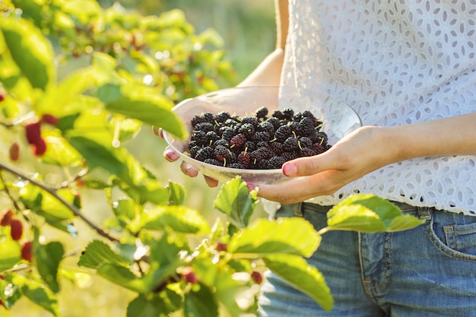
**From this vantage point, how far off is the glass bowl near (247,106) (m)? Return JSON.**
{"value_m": 1.169}

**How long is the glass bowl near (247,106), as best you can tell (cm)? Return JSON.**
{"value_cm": 26.0}

